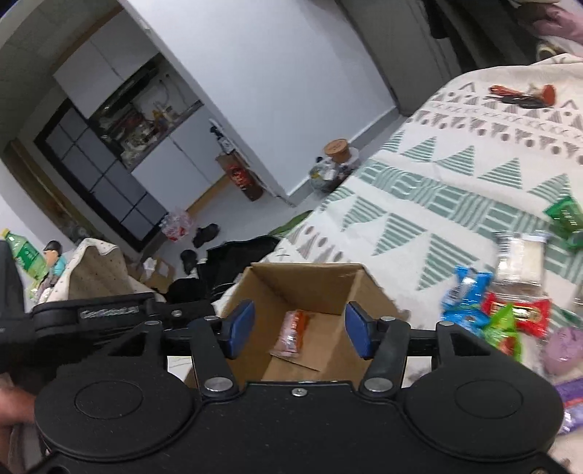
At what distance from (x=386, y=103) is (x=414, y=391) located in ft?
5.778

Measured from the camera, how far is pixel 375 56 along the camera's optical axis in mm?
1308

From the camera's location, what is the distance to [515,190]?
254 millimetres

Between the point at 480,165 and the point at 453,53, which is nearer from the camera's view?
the point at 480,165

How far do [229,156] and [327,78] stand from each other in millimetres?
897

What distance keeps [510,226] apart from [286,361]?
310 millimetres

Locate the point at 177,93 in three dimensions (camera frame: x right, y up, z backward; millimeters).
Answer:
(-1275, 1532, -2360)

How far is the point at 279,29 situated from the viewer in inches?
42.23

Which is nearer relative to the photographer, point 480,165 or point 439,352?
point 439,352

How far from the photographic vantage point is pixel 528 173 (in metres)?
0.253

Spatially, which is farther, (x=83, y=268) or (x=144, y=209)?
(x=144, y=209)

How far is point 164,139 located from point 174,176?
0.362 metres

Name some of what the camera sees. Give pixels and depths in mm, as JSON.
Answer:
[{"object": "orange snack packet", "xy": [293, 330], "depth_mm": 306}, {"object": "open cardboard box", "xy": [310, 284], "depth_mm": 280}, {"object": "blue packet", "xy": [465, 292], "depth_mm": 213}]

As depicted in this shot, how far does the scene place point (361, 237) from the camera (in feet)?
1.246

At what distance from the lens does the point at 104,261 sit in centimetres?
71.8

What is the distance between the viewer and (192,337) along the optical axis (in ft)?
0.261

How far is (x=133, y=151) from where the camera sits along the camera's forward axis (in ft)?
7.088

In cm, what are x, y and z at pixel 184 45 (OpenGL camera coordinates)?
(-53.1, 89.3, -93.8)
